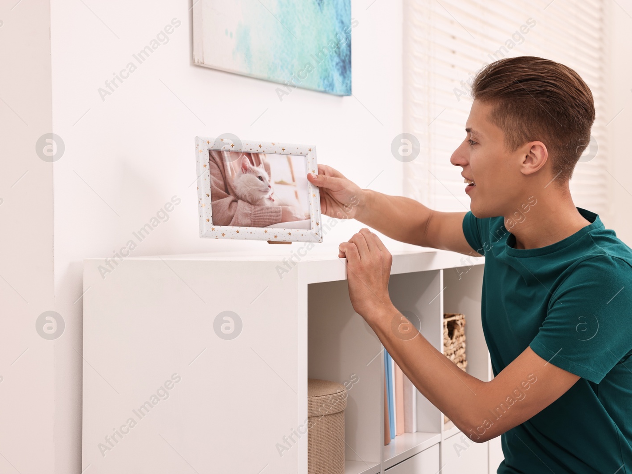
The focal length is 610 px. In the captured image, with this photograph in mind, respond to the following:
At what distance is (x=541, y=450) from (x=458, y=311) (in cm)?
61

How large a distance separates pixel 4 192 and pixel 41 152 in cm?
12

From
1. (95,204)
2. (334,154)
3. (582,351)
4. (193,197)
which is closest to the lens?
(582,351)

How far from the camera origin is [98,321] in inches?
42.9

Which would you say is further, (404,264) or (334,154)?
(334,154)

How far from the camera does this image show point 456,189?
7.38 feet

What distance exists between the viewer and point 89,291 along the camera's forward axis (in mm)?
1093

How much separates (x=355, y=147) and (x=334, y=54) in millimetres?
278

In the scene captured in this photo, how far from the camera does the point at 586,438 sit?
1063 millimetres

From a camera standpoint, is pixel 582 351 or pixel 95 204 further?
pixel 95 204

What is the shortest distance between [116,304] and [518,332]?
73cm

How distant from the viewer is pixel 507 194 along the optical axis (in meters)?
1.11

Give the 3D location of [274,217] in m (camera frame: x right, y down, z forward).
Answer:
(-0.08, -0.04, 1.13)

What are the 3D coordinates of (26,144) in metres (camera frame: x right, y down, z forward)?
(-0.51, -0.16, 1.09)

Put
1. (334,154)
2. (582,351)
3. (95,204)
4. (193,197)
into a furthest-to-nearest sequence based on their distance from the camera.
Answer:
(334,154) > (193,197) > (95,204) > (582,351)

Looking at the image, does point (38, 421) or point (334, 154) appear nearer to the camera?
point (38, 421)

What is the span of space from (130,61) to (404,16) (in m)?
1.09

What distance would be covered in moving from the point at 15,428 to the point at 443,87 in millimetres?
1658

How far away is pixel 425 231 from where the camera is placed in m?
1.41

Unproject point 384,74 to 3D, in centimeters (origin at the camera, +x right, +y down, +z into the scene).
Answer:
(22, -51, 192)

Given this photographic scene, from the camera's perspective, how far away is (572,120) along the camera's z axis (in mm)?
1088

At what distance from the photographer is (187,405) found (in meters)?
1.01

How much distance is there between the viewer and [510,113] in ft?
3.59
